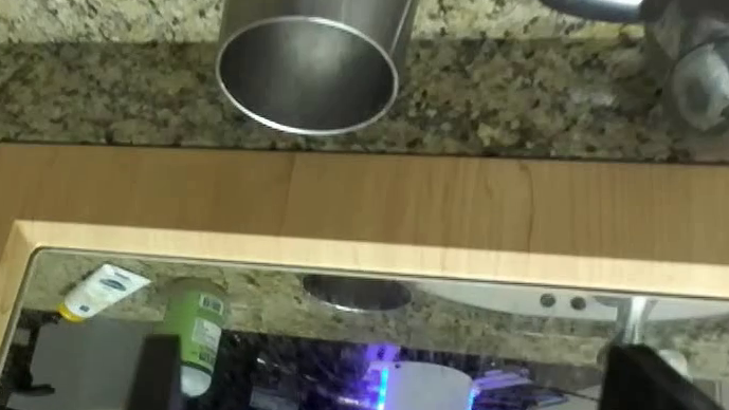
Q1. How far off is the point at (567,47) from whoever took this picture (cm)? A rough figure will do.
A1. 45 cm

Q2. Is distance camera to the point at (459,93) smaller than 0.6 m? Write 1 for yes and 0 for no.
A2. 1

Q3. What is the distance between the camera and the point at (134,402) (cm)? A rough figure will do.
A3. 12 cm

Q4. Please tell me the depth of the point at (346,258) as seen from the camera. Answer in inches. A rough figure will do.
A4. 16 in

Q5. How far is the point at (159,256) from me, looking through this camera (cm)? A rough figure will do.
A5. 44 cm

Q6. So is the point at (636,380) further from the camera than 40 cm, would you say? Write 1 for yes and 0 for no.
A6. 0

